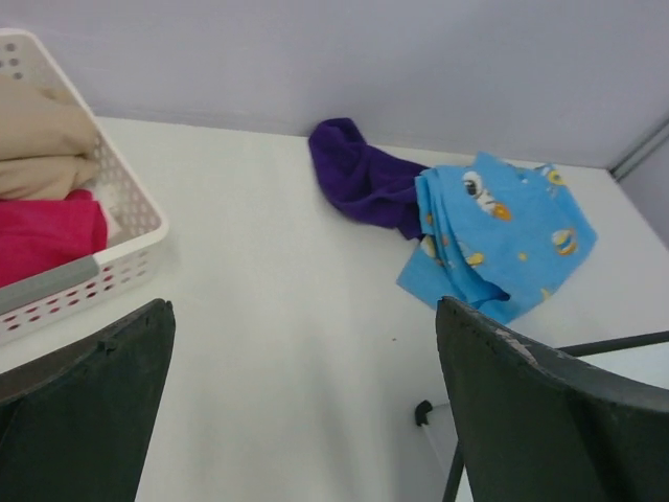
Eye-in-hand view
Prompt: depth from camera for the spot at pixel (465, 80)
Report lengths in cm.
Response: 62.3cm.

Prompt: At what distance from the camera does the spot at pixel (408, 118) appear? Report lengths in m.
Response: 0.654m.

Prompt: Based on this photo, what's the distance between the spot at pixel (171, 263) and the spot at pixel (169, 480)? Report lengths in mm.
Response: 193mm.

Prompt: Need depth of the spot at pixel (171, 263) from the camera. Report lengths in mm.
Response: 429mm.

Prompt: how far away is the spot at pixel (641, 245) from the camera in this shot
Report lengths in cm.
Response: 72.2cm.

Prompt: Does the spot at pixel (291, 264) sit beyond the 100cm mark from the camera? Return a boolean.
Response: False

